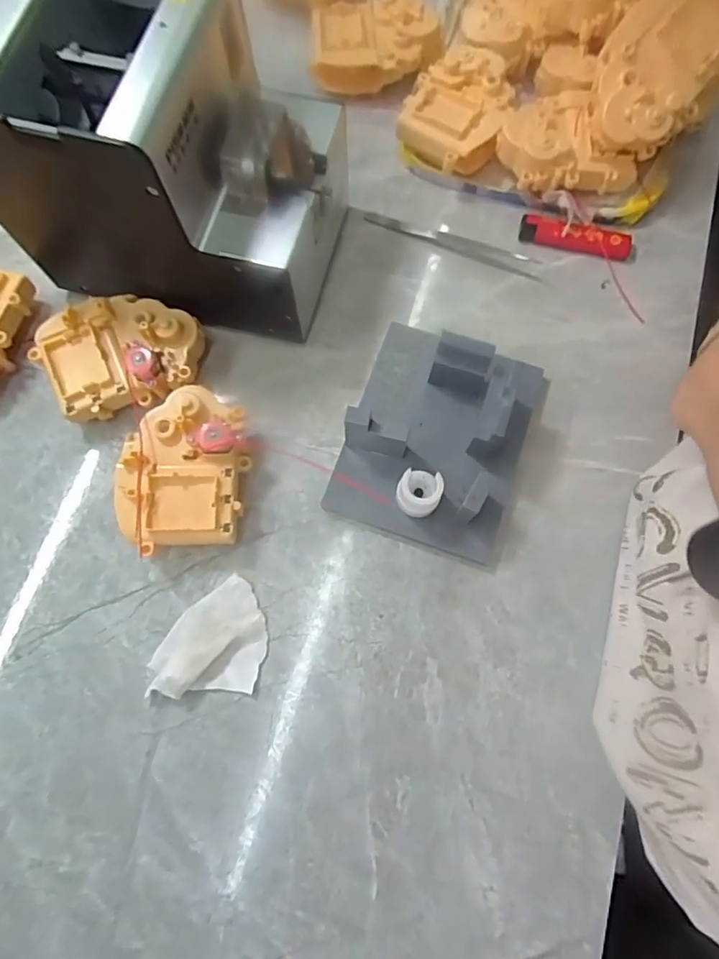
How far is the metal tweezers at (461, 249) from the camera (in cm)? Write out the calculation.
Edge pixels: (359, 214), (537, 273)
Physical size across the line of sight: about 13.7 cm
Size in pixels = sqrt((537 - 359)^2 + (273 - 214)^2) = 188 px
Focal length: about 510 px
Distance = focal length * physical size / size in pixels = 510 * 13.7 / 188 = 37.2 cm
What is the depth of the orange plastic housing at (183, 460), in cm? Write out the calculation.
Edge pixels: (185, 385), (184, 545)
Physical size across the line of sight: about 9.9 cm
Size in pixels = sqrt((185 - 184)^2 + (545 - 385)^2) = 160 px
Distance = focal length * physical size / size in pixels = 510 * 9.9 / 160 = 31.6 cm
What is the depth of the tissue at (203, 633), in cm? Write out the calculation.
Edge pixels: (233, 574), (233, 692)
Physical size across the line of sight: about 7.0 cm
Size in pixels = 692 - 574 = 118 px
Distance = focal length * physical size / size in pixels = 510 * 7.0 / 118 = 30.3 cm
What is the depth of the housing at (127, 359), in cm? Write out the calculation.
Edge pixels: (28, 354), (204, 354)
Physical size across the line of sight: about 11.6 cm
Size in pixels = 204 - 28 = 176 px
Distance = focal length * physical size / size in pixels = 510 * 11.6 / 176 = 33.6 cm
